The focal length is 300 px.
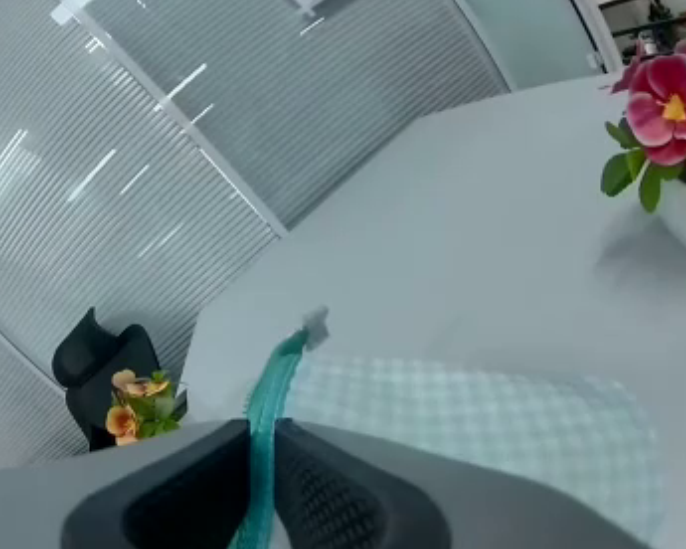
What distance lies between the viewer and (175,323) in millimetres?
887

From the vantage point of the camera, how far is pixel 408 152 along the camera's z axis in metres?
0.774

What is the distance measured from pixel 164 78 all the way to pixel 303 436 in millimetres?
1015

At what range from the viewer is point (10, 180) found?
565mm

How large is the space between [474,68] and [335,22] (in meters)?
0.572

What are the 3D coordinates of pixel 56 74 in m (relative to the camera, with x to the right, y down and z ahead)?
(-0.840, -0.644, 0.545)

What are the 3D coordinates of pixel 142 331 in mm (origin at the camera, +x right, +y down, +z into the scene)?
(-566, 169, 721)

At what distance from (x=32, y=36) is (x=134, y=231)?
783 millimetres

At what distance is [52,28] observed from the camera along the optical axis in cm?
49.0

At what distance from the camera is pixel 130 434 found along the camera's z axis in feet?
0.851

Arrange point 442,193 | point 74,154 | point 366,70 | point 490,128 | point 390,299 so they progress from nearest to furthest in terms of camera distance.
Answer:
point 390,299 < point 442,193 < point 490,128 < point 74,154 < point 366,70

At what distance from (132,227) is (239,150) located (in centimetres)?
41.9

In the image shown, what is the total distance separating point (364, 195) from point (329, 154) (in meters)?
0.303

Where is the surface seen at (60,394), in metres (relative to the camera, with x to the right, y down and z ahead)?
(-1.077, 0.499, 0.796)

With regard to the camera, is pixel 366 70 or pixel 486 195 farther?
pixel 366 70

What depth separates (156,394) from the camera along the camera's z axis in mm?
291

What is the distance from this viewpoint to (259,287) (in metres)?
0.715

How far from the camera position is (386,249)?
1.571 ft

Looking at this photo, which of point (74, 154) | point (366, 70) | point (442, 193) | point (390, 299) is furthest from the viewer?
point (366, 70)

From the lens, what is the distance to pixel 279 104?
0.838 m

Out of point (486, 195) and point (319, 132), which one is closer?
point (486, 195)

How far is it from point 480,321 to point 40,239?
116.7cm

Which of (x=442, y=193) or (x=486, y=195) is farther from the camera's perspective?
(x=442, y=193)
